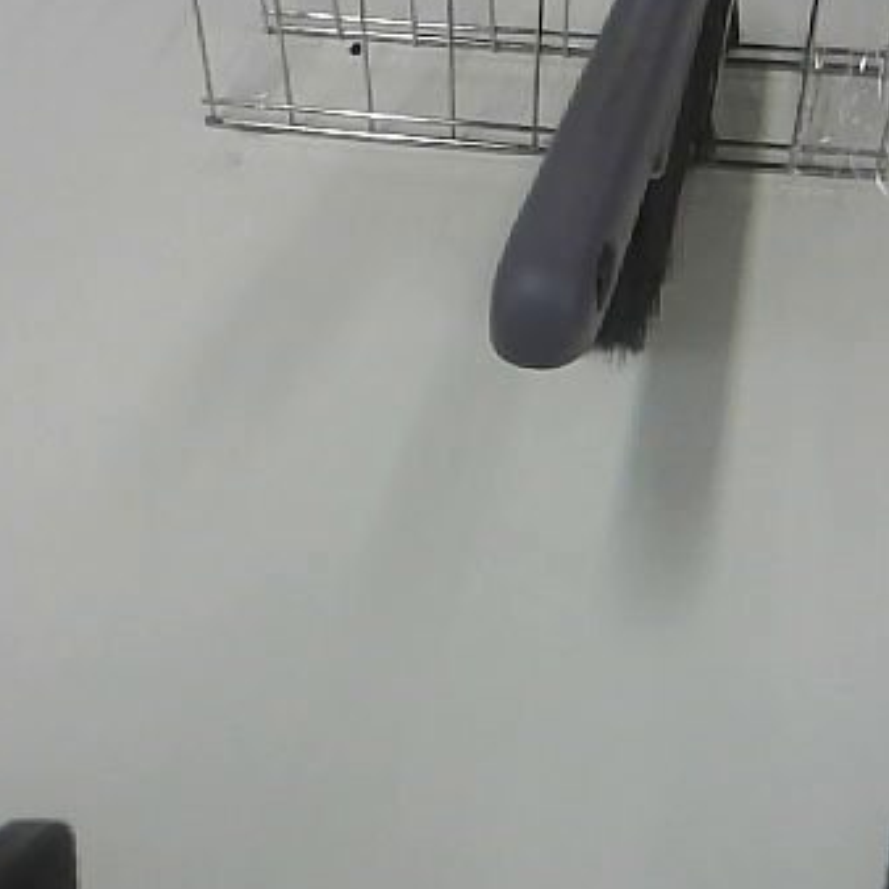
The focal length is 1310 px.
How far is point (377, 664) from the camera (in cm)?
40.3
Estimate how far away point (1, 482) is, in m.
0.454
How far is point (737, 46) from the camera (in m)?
0.611
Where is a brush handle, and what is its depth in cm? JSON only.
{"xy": [572, 232], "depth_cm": 32.8}
